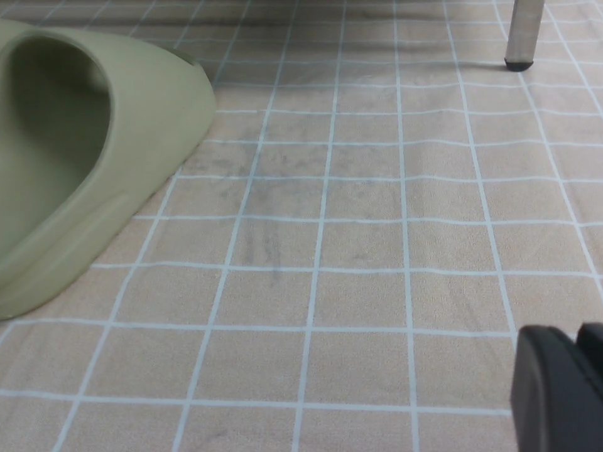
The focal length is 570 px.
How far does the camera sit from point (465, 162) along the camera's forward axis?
0.365 metres

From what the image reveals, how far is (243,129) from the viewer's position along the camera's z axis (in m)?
0.413

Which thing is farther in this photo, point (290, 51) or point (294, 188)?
point (290, 51)

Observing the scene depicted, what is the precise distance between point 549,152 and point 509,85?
0.091 m

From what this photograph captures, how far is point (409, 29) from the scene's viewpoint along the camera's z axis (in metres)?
0.517

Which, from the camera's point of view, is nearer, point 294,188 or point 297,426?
point 297,426

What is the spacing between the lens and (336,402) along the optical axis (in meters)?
0.244

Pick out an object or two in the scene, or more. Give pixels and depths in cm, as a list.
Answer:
- shoe rack (521, 32): 42.7 cm
- green slippers (49, 169): 36.5 cm

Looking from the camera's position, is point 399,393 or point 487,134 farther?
point 487,134

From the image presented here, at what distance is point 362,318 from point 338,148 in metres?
0.147

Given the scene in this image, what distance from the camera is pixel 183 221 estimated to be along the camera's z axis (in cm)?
34.2

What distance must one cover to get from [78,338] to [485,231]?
21.9 centimetres

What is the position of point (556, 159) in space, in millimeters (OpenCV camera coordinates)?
(164, -43, 360)

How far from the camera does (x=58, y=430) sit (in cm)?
24.6

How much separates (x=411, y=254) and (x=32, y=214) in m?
0.215

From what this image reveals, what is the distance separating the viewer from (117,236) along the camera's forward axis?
334 millimetres

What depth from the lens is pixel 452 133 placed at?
1.277 ft

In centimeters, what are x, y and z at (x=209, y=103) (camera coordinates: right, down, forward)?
(-6.5, -8.8, 41.5)
